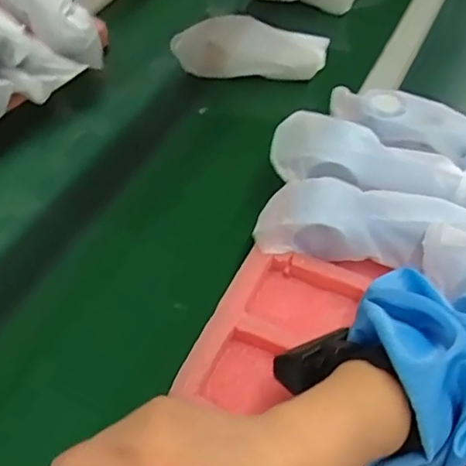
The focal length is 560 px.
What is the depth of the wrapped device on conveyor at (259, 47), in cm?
69.4
